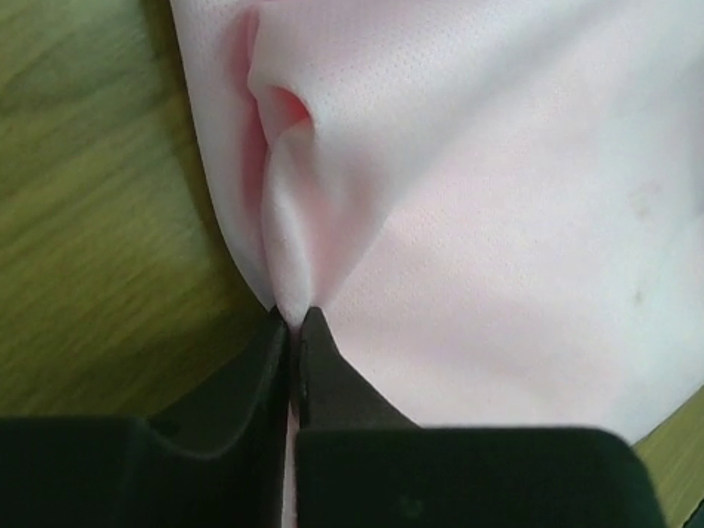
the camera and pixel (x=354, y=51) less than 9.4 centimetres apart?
no
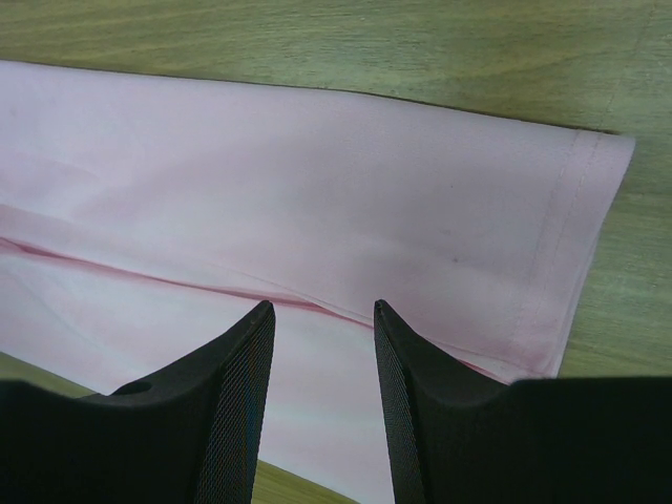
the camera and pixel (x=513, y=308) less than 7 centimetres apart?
no
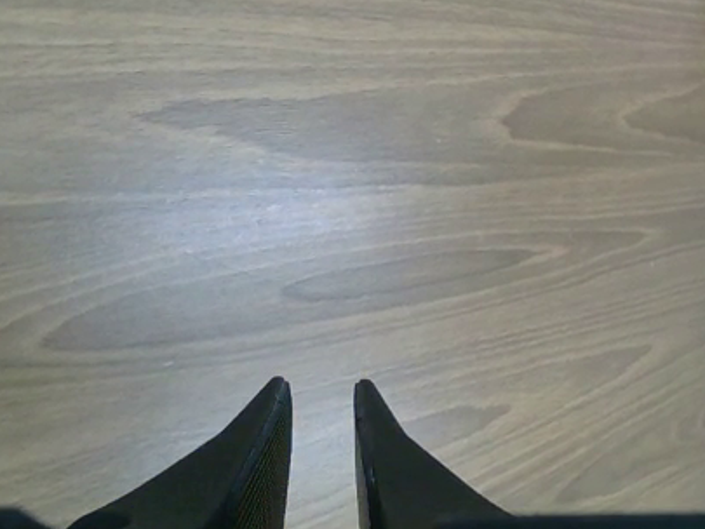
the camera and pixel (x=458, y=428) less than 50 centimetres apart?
yes
